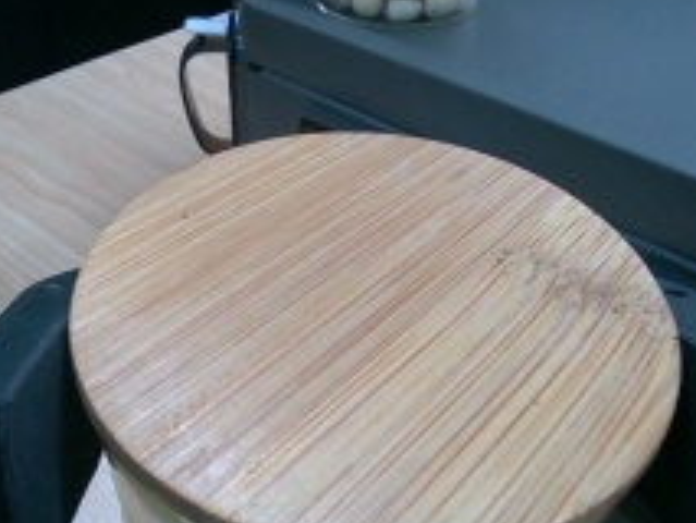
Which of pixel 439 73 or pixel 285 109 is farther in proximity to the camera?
pixel 285 109

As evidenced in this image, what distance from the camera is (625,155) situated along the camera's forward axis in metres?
0.142

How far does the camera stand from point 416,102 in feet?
0.563

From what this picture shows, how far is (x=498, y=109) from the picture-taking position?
0.515 feet

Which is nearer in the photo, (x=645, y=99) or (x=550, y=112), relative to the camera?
(x=550, y=112)

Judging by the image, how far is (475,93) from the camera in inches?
6.27

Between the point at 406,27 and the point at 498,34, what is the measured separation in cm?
2.9

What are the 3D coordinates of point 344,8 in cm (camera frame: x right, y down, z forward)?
(-0.1, -8.0, 22.7)

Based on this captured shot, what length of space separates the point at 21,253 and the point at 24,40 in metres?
0.920

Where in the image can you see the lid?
[377,348]

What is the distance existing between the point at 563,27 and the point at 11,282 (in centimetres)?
22.9

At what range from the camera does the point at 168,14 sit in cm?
123.6

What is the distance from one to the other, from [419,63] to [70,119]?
0.941 ft

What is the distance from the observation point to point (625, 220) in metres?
0.149

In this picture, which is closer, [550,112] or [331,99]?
[550,112]

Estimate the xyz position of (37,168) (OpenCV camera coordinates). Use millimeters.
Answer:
(-159, -48, 353)

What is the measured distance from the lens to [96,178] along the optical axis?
1.139 feet

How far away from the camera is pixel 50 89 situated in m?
0.421
